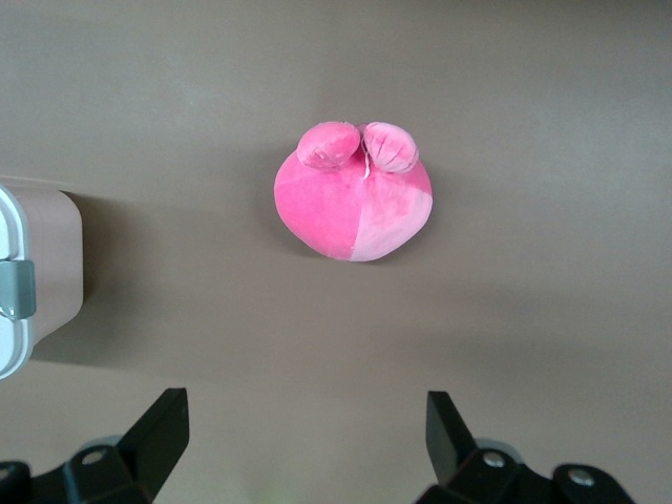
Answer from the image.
(1) The box near (33,285) vs the spot at (564,19): is the first one farther from the camera? True or false?
Solution: False.
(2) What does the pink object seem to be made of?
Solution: Soft plush fabric
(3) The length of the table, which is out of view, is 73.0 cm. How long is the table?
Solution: 73.0 cm
(4) Let me know the depth of the spot at (93,135). Measure in centimetres.
Solution: 54.7
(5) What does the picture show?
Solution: A robot gripper's two black fingers reach over a plain grey surface holding a pink plush object, with part of a clipped plastic container at the left edge.
(6) Measure how far the spot at (633,93) and the box near (33,285) are from each other. Measure in centimetres.
Solution: 75.1
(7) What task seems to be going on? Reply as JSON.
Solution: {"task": "reaching towards a pink plush object, possibly to pick it up"}
